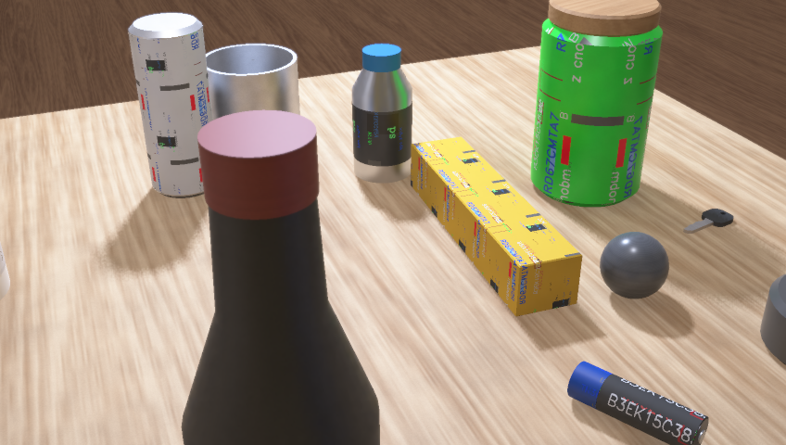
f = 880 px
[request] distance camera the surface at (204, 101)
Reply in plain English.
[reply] Roughly 66 cm.
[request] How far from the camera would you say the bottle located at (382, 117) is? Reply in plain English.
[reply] Somewhere near 68 cm.
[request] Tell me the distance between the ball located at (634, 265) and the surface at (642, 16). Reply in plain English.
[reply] About 18 cm apart.
